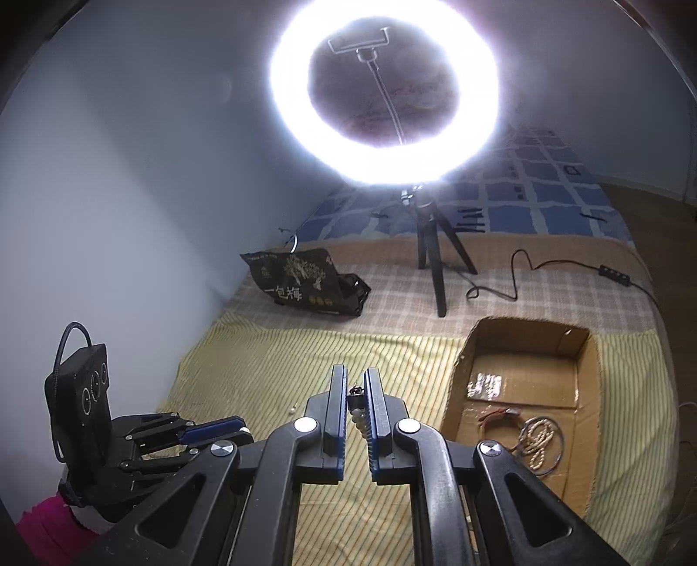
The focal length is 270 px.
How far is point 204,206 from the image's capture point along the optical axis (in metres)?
0.591

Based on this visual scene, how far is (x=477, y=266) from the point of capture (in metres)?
0.454

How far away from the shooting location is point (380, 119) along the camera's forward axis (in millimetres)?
269

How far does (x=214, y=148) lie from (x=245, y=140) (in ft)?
0.390

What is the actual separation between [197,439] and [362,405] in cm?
15.6

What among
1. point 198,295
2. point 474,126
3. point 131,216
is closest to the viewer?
point 474,126

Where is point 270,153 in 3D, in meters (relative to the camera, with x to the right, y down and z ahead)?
(-0.263, -0.490, 0.755)

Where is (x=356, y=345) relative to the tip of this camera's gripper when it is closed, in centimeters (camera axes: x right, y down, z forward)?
(0.8, 3.3, 30.6)

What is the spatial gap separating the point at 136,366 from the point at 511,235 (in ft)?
2.870

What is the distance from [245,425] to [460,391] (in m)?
0.236

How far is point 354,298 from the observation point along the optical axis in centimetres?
47.2

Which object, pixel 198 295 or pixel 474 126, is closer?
pixel 474 126

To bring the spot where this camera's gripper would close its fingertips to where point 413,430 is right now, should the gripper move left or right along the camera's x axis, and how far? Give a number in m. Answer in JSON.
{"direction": "right", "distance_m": 0.019}

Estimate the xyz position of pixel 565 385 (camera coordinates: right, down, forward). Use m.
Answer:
(0.273, 0.105, 0.248)

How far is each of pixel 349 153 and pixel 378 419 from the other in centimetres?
32.7

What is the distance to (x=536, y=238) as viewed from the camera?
44.1 cm

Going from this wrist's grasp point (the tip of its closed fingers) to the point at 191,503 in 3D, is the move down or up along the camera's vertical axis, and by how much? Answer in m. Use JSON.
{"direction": "down", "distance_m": 0.018}

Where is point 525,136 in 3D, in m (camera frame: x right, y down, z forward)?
(0.805, -0.766, 0.865)

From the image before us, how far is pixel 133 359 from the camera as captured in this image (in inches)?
17.81

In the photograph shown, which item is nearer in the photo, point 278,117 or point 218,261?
point 218,261

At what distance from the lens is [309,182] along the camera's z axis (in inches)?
36.80

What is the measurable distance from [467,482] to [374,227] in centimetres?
67.4

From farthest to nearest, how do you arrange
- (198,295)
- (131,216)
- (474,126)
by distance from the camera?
(198,295), (131,216), (474,126)

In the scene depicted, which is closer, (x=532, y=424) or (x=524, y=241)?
(x=532, y=424)

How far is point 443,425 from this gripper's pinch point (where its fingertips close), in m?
0.173

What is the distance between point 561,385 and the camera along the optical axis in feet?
0.823

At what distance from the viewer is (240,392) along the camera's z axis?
450 millimetres
